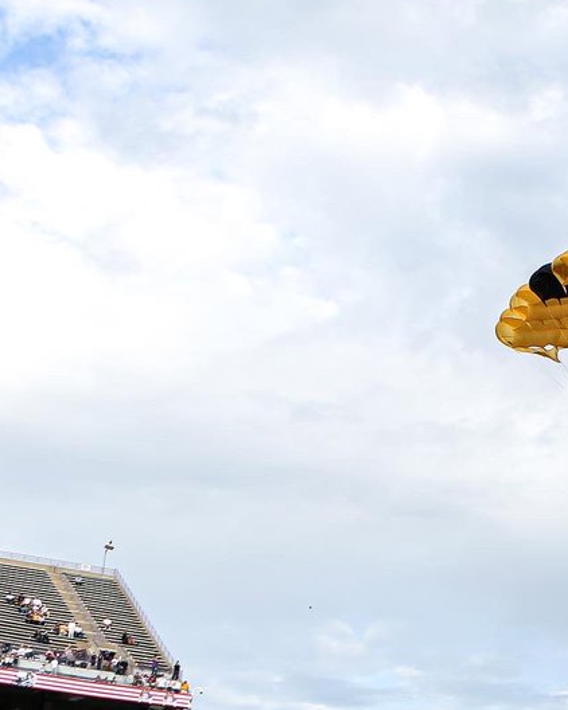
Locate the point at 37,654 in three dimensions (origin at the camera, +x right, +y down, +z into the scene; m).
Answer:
(-9.22, 11.22, 55.97)

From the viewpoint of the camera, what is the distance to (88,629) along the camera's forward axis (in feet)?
201

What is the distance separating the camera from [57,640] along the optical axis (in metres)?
58.9

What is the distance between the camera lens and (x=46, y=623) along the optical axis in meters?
60.0

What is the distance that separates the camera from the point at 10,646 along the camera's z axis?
56.1 meters

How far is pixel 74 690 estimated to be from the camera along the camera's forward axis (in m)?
55.6

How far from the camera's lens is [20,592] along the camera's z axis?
61.8 m

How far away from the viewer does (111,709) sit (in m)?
58.2

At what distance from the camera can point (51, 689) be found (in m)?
55.1

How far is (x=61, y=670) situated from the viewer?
5582 cm
